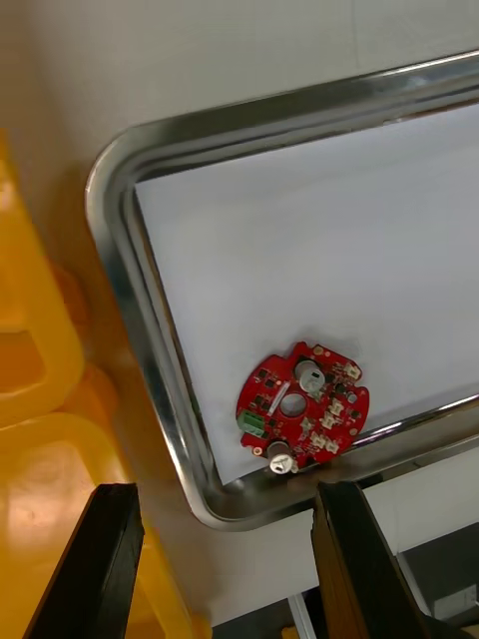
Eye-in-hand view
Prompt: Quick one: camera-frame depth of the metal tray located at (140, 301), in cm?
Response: 20.1 centimeters

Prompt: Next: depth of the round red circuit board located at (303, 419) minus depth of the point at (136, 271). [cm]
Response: 6.8 centimeters

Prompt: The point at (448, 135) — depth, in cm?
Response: 23.7 centimeters

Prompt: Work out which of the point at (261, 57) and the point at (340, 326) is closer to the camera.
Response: the point at (261, 57)

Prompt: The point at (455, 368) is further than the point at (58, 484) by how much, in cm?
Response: 4.0 centimeters

